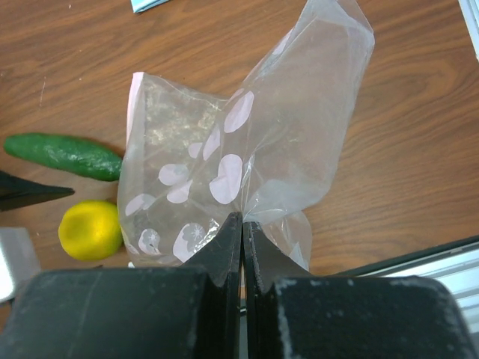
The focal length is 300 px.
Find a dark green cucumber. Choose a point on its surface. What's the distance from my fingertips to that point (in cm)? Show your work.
Where the fingertips would meet: at (242, 219), depth ≈ 14.9 cm
Dark green cucumber: at (78, 156), depth ≈ 35.5 cm
Forward = object depth - fingertip depth = 35.5 - 14.9 = 20.6 cm
Right of the fingertips ≈ -20.1 cm
Down from the fingertips ≈ -5.1 cm
Straight-line distance = sqrt(forward^2 + right^2 + down^2) = sqrt(20.6^2 + (-20.1)^2 + (-5.1)^2) = 29.2 cm
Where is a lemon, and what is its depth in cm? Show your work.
Position in the image: (88, 229)
Edge pixels: (84, 201), (94, 260)
Span in the image = sqrt((94 - 84)^2 + (260 - 201)^2) = 60 px
Real span ≈ 6.9 cm
Distance from the camera = focal length * real span / span in the image = 300 * 6.9 / 60 = 34.5 cm
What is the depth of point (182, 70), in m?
0.37
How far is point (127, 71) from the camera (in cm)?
37.8
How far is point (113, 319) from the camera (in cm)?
3.0
